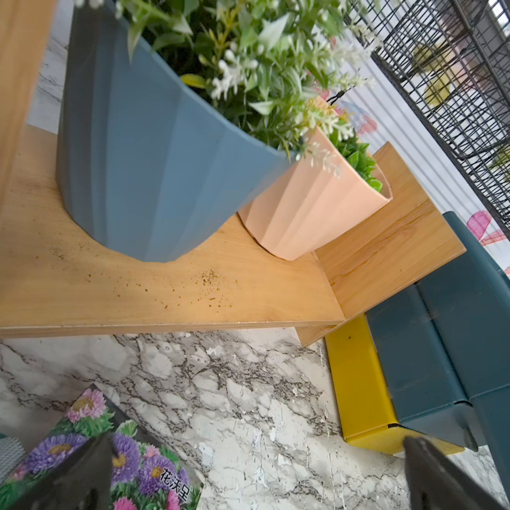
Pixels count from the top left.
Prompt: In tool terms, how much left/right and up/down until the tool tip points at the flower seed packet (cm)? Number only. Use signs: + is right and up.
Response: (-6.7, -12.4)

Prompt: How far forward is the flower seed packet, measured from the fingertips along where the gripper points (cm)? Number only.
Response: 6.2

